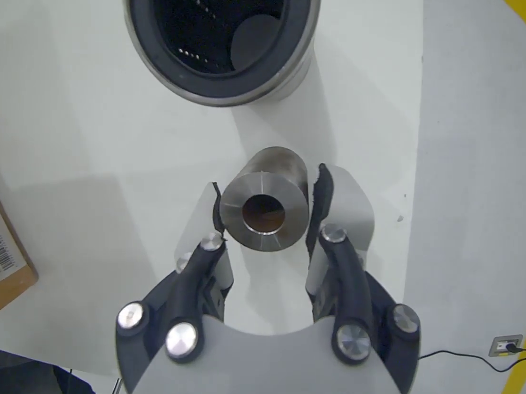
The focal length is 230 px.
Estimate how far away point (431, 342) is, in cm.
90.0
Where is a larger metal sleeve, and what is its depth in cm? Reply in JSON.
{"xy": [222, 19], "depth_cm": 9.5}
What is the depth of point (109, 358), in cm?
24.2
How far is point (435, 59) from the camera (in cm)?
59.5
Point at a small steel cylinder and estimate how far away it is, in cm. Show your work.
Position in the image: (264, 213)
Endpoints: (221, 199), (308, 199)
Size in pixels = 308 - 221 = 87 px
True size ≈ 3.4 cm
Distance = focal length * true size / size in pixels = 230 * 3.4 / 87 = 9.0 cm
